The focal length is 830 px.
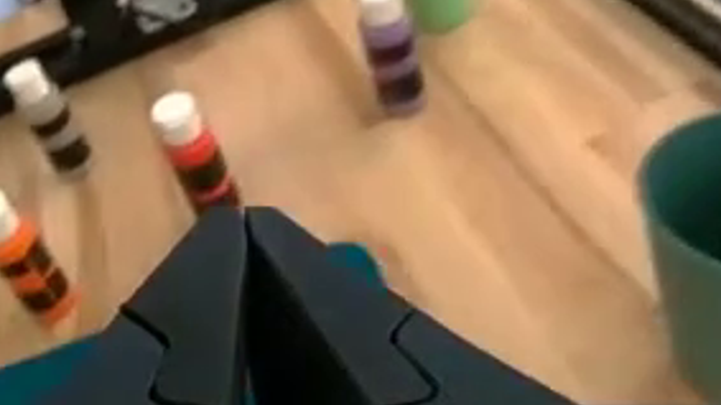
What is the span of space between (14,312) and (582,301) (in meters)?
0.35

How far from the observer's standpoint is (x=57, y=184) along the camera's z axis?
0.62 m

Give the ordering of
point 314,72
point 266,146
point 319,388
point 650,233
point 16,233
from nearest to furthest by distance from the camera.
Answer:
point 319,388
point 650,233
point 16,233
point 266,146
point 314,72

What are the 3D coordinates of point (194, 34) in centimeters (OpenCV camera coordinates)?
(-14.6, -14.9, 71.9)

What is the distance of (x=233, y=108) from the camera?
0.64m

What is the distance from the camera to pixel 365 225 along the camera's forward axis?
0.53m

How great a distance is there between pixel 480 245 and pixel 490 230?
0.01 meters

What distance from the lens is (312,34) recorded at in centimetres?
68.1

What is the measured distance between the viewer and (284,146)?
23.50 inches

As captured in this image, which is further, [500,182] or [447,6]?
[447,6]

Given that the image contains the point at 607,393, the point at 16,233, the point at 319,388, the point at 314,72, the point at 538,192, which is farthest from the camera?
the point at 314,72

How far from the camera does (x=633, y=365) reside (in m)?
0.44

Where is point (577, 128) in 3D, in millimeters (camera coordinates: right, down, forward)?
(131, -48, 553)

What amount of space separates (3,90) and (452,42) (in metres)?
0.39

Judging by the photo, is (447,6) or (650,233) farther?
(447,6)

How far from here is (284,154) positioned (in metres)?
0.59

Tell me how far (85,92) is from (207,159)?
0.24 metres

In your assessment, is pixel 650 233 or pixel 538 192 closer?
pixel 650 233

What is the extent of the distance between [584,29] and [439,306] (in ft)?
0.81

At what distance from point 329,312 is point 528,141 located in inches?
19.31

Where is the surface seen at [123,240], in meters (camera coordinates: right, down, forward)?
(-0.164, 0.028, 0.565)

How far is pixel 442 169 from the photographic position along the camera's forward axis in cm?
55.2

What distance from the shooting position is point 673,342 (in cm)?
42.6
